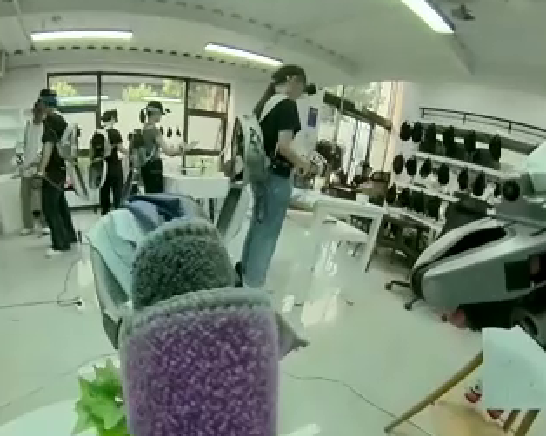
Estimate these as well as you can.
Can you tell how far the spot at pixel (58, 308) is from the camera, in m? 1.32 m
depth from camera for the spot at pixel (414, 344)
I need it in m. 1.70 m
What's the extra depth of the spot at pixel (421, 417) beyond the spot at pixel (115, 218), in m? 0.34 m
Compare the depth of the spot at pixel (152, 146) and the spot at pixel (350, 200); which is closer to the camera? the spot at pixel (350, 200)
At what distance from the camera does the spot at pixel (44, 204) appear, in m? 2.19 m
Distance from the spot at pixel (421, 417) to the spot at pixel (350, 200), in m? 1.49 m
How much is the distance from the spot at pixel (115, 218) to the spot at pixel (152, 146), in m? 2.21 m
